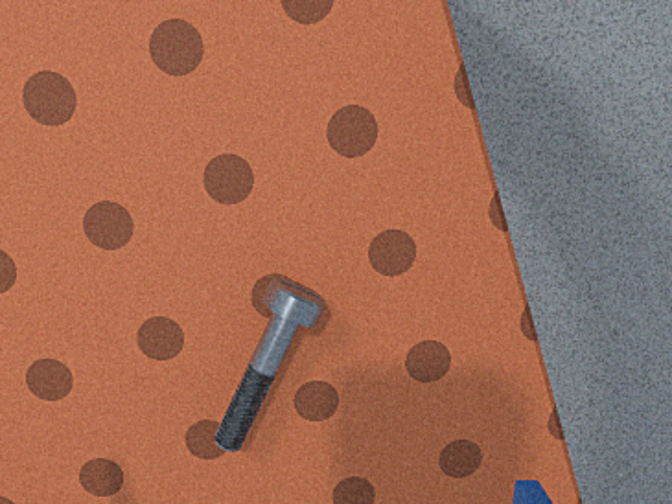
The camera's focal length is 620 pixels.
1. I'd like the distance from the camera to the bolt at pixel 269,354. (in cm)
Around 15.1 cm
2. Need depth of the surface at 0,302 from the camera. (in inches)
Around 6.0 in
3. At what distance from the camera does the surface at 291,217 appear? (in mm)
Around 156 mm
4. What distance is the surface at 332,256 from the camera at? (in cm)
Around 16.0 cm
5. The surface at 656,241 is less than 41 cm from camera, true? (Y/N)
N
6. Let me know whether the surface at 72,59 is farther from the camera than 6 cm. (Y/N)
Y
